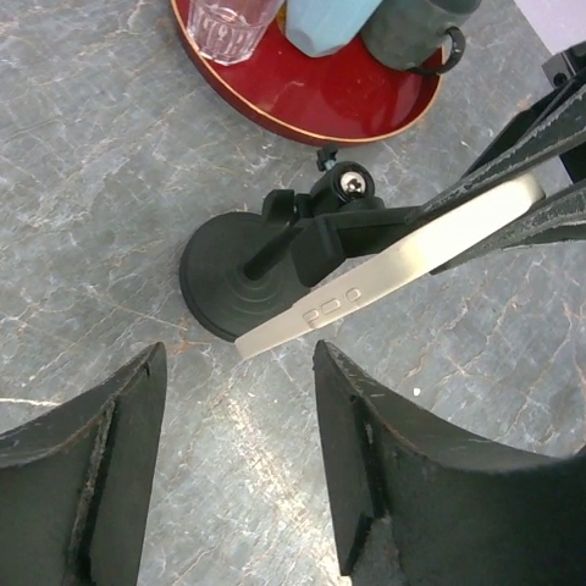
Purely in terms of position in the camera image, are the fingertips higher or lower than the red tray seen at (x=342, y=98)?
The fingertips are lower in the camera image.
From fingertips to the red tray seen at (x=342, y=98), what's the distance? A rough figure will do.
The red tray seen at (x=342, y=98) is 0.41 m away.
